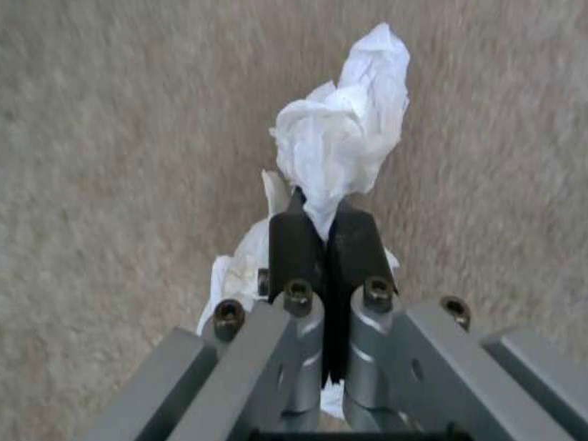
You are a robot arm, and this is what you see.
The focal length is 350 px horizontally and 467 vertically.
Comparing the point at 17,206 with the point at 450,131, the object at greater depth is the point at 17,206.
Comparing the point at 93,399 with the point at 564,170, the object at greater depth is the point at 93,399.
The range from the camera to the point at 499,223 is 0.133m.
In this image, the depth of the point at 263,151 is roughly 0.139m.
